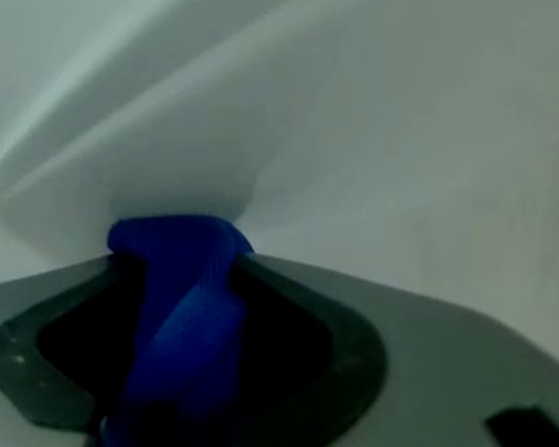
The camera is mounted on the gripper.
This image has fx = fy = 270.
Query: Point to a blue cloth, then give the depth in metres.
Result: 174,373, 0.085 m
